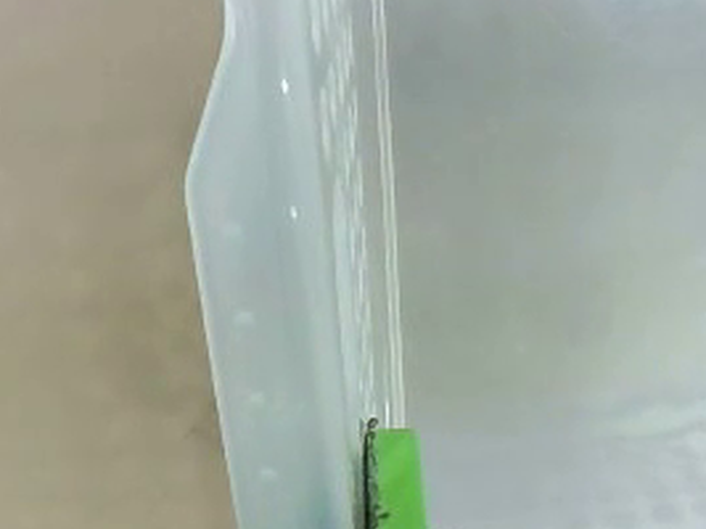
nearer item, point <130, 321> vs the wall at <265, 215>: the wall at <265, 215>
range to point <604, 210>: 19.4 cm
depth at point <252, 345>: 9.5 cm
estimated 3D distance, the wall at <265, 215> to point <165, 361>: 10.7 cm
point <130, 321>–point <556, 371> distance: 9.2 cm
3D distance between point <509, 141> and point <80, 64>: 8.4 cm
